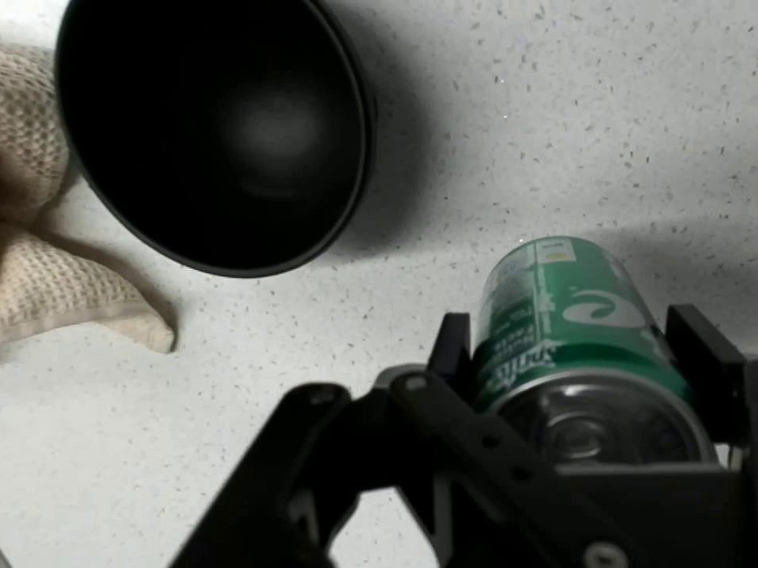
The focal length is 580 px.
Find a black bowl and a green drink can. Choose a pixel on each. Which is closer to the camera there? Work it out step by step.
Black bowl: pixel (215, 99), depth ≈ 24.9 cm
Green drink can: pixel (580, 381), depth ≈ 12.4 cm
Depths: 12.4 < 24.9
Closer: green drink can
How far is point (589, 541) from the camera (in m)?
0.073
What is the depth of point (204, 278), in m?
0.303
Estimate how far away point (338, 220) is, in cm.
21.8
